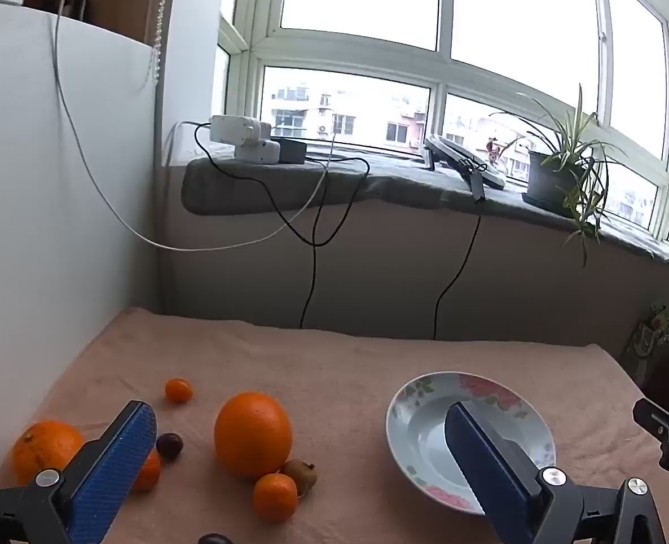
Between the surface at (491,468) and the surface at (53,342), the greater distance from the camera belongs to the surface at (53,342).
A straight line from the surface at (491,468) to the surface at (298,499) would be 21.3 cm long.
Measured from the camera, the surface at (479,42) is 110.6 cm away.
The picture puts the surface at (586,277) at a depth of 61.4 cm.
